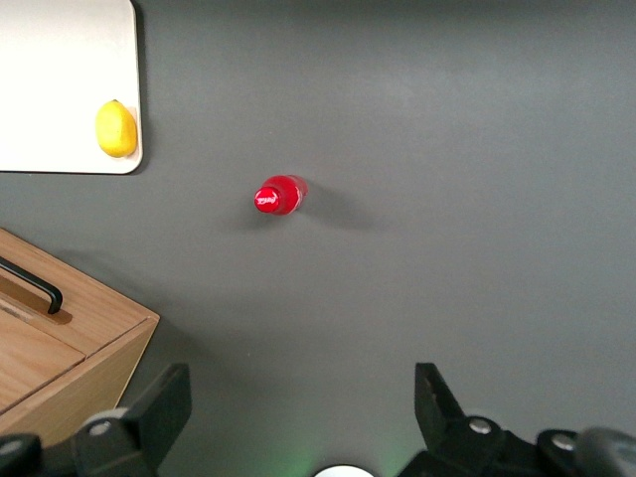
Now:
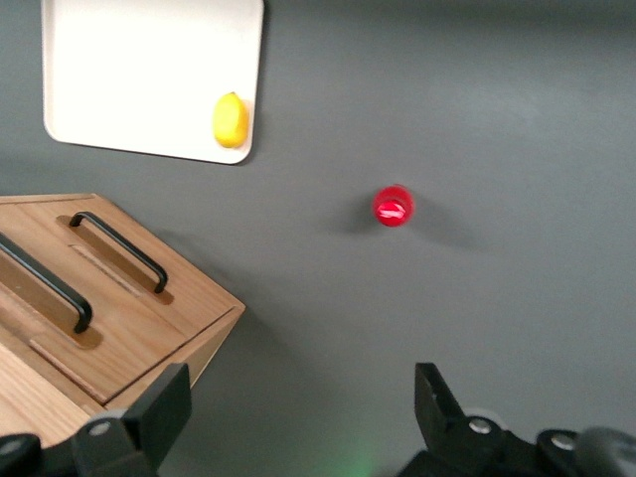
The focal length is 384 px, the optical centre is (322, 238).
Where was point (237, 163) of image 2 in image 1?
[130, 172]
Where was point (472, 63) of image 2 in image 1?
[346, 52]
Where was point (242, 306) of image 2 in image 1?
[157, 317]
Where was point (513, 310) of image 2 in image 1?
[419, 284]
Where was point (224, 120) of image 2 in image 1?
[107, 129]
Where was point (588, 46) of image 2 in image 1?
[447, 29]
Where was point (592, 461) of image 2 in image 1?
on the gripper
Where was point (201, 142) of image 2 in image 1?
[88, 154]
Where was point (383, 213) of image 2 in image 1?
[259, 200]
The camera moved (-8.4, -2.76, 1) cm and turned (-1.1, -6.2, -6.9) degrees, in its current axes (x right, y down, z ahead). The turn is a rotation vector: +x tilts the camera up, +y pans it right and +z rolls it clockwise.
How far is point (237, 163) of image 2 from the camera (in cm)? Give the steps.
Same point in image 1: (130, 172)
Lens distortion: small
Corrected for the turn = (130, 172) rotated by (1.1, 6.2, 6.9) degrees = (188, 148)
Parallax in x = 188 - 237 = -49 px
Pixels from centre = 188 - 322 = -134 px
Depth = (focal length * move right - pixels from centre * move ahead) / parallax = (384 * (-8.4) - (-134) * 1) / (-49) = (-3225.6 - (-134)) / (-49) = -3091.6 / (-49) = 63.1 cm
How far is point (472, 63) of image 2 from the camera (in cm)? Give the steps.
Same point in image 1: (346, 52)
Lens distortion: small
Corrected for the turn = (346, 52) rotated by (1.1, 6.2, 6.9) degrees = (412, 47)
Parallax in x = 412 - 472 = -60 px
Pixels from centre = 412 - 322 = 90 px
Depth = (focal length * move right - pixels from centre * move ahead) / parallax = (384 * (-8.4) - 90 * 1) / (-60) = (-3225.6 - 90) / (-60) = -3315.6 / (-60) = 55.3 cm
